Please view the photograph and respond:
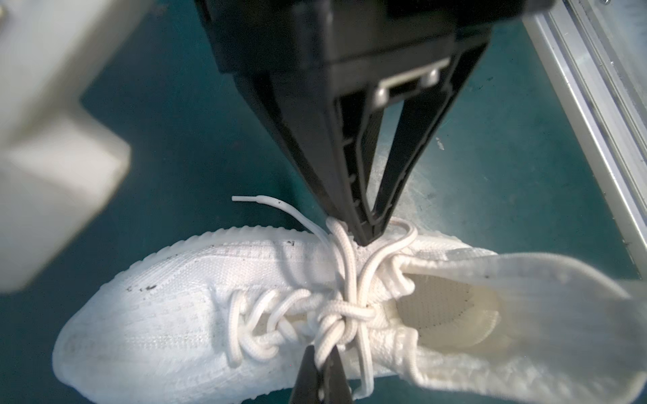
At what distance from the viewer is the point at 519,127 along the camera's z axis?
0.20 metres

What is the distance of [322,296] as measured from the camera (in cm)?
11.4

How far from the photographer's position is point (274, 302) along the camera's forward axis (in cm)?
11.5

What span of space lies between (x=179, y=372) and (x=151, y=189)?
116mm

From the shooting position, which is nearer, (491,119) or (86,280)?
(86,280)

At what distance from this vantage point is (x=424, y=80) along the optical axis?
0.06 m

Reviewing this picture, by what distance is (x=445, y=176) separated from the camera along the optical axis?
0.19 meters

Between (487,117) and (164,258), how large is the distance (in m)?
0.27

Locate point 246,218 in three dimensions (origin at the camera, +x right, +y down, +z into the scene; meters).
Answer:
(-0.053, 0.002, 0.166)

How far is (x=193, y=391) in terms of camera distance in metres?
0.11

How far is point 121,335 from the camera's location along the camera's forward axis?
111 mm

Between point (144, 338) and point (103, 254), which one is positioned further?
point (103, 254)

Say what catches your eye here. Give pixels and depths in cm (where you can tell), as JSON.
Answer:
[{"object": "compact knot", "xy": [344, 315], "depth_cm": 9.7}, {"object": "laces", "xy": [346, 266]}]

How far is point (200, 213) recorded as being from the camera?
16.3cm

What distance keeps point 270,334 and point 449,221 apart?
152 millimetres

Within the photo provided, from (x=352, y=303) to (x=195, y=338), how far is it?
0.08 meters

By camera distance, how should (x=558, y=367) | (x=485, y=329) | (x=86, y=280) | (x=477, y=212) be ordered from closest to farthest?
1. (x=558, y=367)
2. (x=485, y=329)
3. (x=86, y=280)
4. (x=477, y=212)

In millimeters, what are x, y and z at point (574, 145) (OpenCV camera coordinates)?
(227, -60, 202)
